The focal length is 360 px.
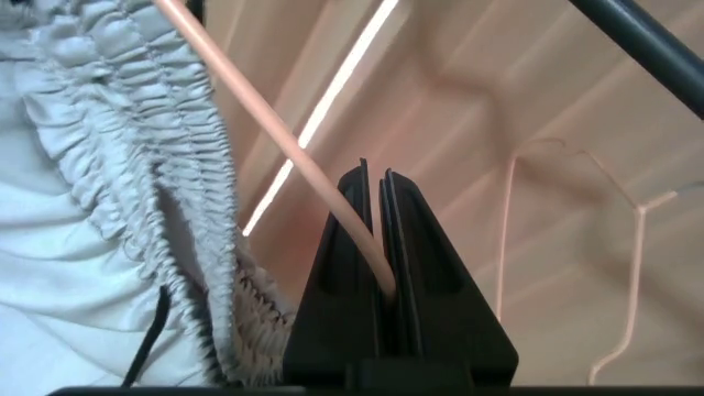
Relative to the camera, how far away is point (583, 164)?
48.7 cm
